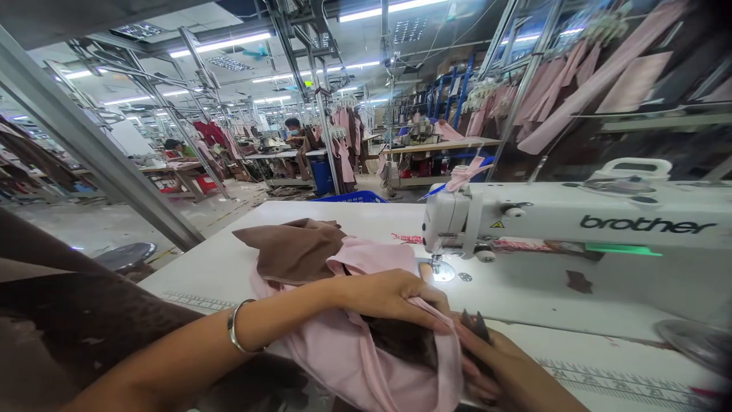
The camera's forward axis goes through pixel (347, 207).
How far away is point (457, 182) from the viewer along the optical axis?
227mm

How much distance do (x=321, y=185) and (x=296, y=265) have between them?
2.179 metres

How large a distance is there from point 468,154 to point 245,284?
2204mm

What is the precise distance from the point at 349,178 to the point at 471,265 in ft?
6.665

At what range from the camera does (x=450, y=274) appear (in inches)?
13.28

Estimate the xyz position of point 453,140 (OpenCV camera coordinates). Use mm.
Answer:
(1074, -900, 1822)

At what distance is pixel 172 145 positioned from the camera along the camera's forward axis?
2.506 metres

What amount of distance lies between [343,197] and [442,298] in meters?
1.620

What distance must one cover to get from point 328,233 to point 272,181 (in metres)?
2.510

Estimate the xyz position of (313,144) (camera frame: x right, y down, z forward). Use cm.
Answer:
(-40.2, -97.5, 212.2)

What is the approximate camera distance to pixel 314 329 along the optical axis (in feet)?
0.764

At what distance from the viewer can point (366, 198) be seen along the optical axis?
5.734 feet

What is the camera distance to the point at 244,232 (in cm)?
36.7

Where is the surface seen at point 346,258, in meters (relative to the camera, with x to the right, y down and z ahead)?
(-0.001, 0.105, 0.278)

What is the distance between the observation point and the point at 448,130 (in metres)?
1.793

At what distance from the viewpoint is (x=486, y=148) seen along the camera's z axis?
5.763 ft

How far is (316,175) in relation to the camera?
226.8cm
